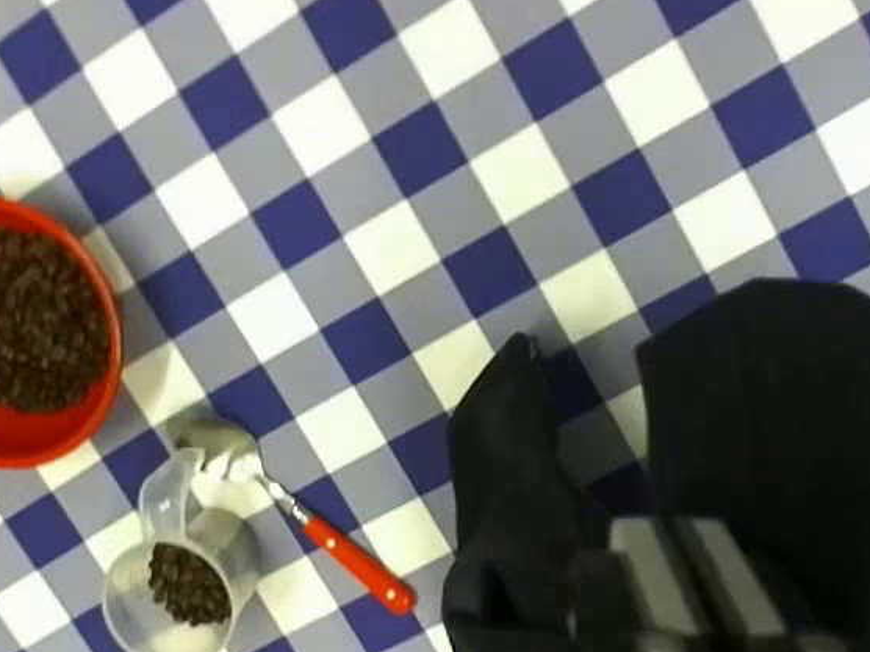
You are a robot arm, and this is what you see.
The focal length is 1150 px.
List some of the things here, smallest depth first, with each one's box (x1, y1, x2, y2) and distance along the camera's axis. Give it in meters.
- spoon with red handle: [172, 411, 416, 614], 0.729 m
- coffee beans: [149, 543, 232, 625], 0.739 m

